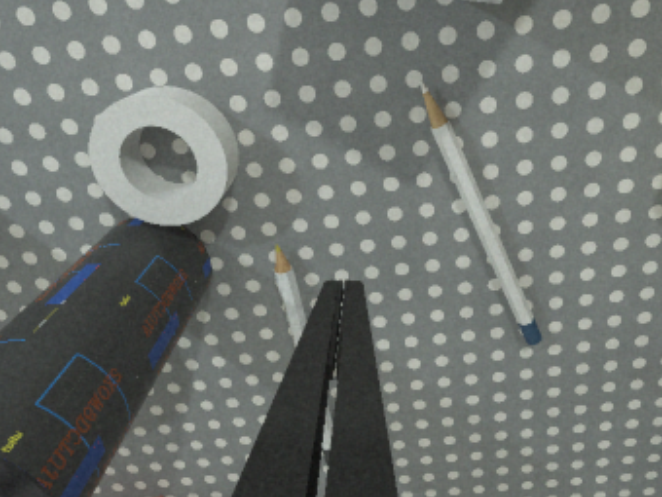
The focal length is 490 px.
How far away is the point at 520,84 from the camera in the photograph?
19.5cm

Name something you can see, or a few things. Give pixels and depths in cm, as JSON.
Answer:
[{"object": "can", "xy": [32, 416], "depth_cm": 14.0}, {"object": "pencil", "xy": [481, 219], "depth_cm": 21.8}]

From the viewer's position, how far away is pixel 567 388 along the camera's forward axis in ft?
0.892

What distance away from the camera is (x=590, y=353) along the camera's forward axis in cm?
25.9

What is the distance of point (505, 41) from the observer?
0.616 ft

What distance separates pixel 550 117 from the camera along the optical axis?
201mm

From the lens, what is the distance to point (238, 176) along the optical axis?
0.227 m

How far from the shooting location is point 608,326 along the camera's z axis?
0.819 ft

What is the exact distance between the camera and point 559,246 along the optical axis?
230 millimetres
